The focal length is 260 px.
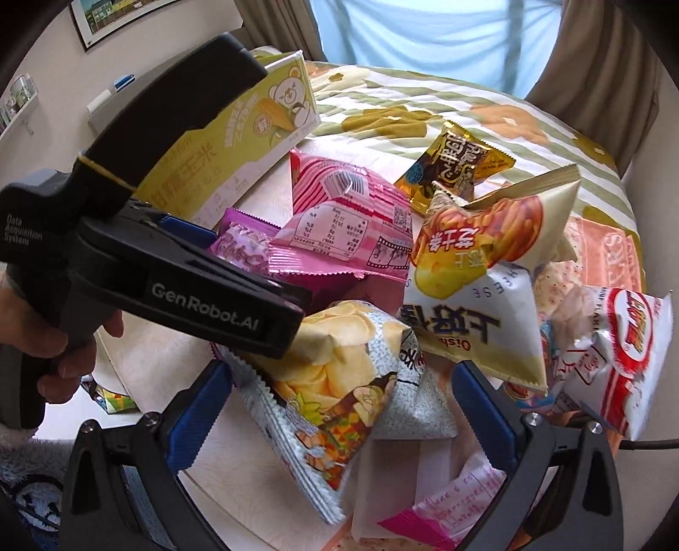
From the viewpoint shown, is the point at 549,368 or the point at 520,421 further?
the point at 549,368

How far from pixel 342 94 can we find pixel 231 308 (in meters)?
0.953

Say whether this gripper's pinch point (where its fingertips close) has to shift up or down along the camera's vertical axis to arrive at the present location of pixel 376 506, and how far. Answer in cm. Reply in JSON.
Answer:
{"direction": "down", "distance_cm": 9.6}

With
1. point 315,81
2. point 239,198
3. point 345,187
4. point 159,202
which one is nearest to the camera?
point 345,187

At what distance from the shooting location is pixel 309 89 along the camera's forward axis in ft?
0.818

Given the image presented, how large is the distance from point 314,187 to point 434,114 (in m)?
0.700

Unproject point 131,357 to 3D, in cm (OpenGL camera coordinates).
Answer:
(-21.2, -7.0, -19.8)

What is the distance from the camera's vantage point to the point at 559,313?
112mm

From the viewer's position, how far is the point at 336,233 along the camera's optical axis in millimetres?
138

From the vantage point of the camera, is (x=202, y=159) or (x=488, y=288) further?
(x=202, y=159)

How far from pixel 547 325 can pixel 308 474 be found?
14.8 cm

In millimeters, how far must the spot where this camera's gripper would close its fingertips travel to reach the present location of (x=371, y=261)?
57

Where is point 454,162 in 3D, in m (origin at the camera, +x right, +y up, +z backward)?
(0.099, 0.108, -0.187)

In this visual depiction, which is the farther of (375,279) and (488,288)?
(375,279)

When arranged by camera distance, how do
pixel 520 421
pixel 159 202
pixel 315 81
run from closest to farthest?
pixel 520 421, pixel 159 202, pixel 315 81

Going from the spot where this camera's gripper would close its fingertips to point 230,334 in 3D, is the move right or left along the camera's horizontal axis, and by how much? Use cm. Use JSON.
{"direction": "left", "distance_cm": 3.4}

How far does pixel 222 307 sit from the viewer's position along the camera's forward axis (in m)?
0.072

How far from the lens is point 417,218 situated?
21.2 centimetres

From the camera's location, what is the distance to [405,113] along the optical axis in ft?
2.002

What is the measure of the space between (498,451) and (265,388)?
86mm

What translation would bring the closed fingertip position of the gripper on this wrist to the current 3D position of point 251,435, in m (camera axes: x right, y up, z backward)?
(-0.062, -0.065, -0.023)

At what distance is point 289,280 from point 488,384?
0.102 meters

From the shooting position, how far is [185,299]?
0.065 metres

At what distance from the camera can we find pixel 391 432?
0.106 meters

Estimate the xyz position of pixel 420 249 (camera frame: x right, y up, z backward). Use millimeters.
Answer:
(42, 20, -130)

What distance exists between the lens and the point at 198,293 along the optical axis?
0.067 metres

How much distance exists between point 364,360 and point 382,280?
0.069m
